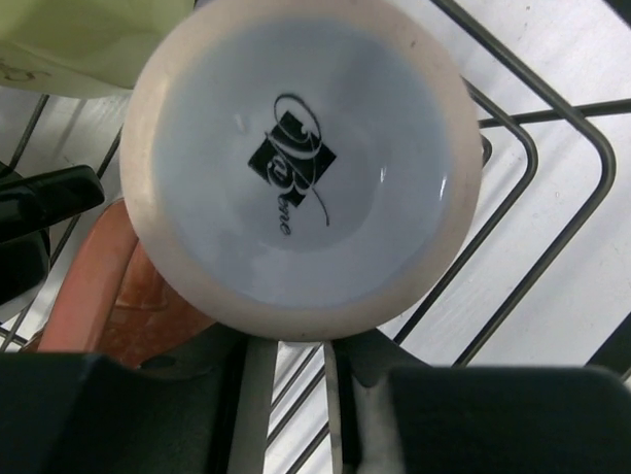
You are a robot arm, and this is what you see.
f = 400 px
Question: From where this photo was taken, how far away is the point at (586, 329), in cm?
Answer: ~22.5 centimeters

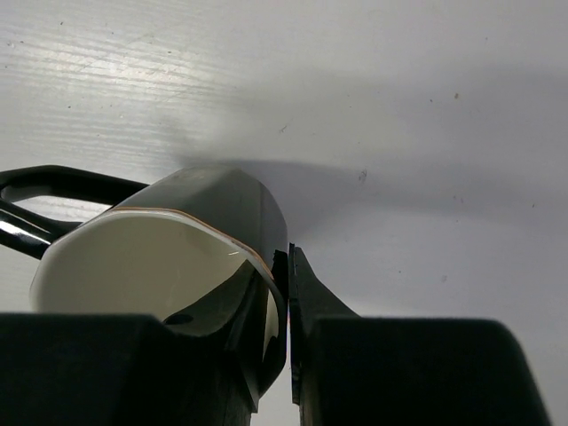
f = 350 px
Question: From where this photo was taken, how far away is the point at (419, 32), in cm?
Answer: ~18.3 centimeters

